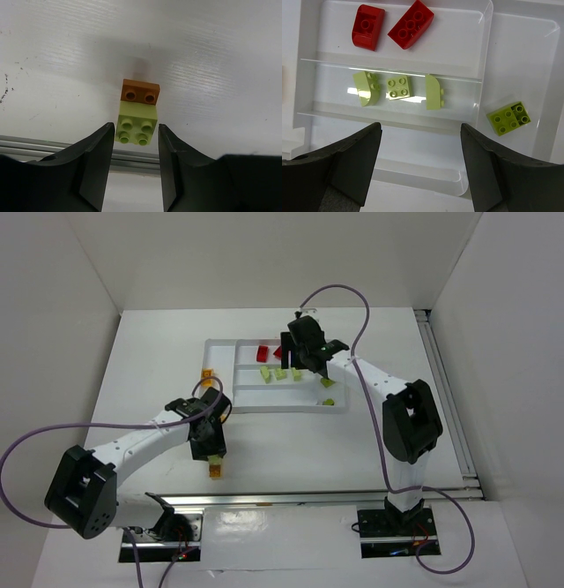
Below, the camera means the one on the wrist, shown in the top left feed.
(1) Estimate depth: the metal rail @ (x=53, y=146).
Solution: In this image, the depth of the metal rail @ (x=53, y=146) is roughly 22.7 centimeters.
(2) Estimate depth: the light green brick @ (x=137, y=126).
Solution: In this image, the depth of the light green brick @ (x=137, y=126) is roughly 14.0 centimeters.
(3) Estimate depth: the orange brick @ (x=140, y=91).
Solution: In this image, the depth of the orange brick @ (x=140, y=91) is roughly 14.3 centimeters.
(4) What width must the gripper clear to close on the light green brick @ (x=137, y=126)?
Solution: The span of the light green brick @ (x=137, y=126) from edge to edge is 3.1 centimeters.
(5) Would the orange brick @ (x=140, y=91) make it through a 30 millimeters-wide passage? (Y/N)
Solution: Y.
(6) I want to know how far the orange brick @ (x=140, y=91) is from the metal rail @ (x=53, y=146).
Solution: From the orange brick @ (x=140, y=91) to the metal rail @ (x=53, y=146) it is 15.6 centimeters.
